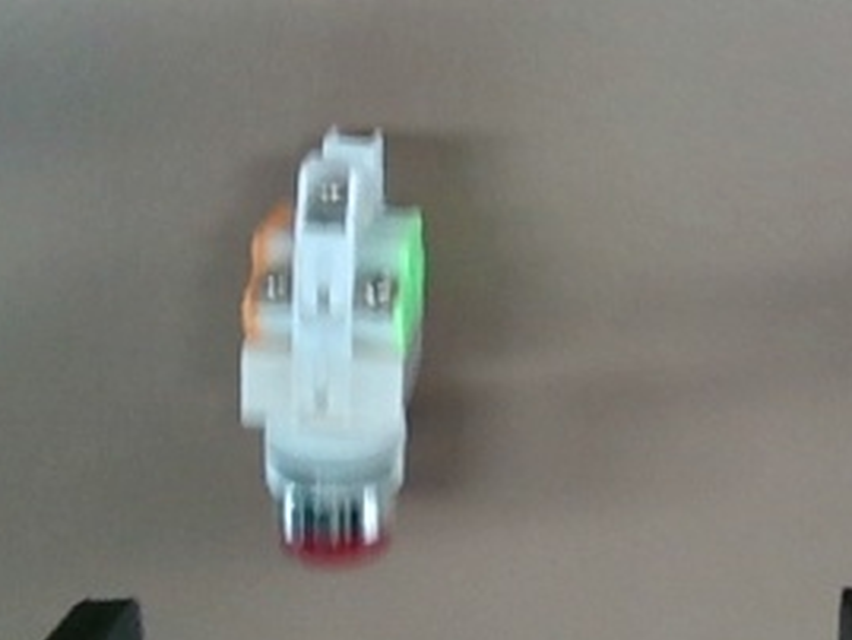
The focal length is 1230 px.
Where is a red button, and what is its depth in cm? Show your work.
Location: (330, 375)
Edge pixels: (311, 548), (349, 134)
Size in pixels = √((349 - 311)² + (548 - 134)²) = 416 px
Physical size ≈ 8.0 cm
Depth = focal length × physical size / size in pixels = 1230 × 8.0 / 416 = 23.7 cm
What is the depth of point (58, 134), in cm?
25.1
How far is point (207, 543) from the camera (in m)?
0.274
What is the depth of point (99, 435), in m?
0.267
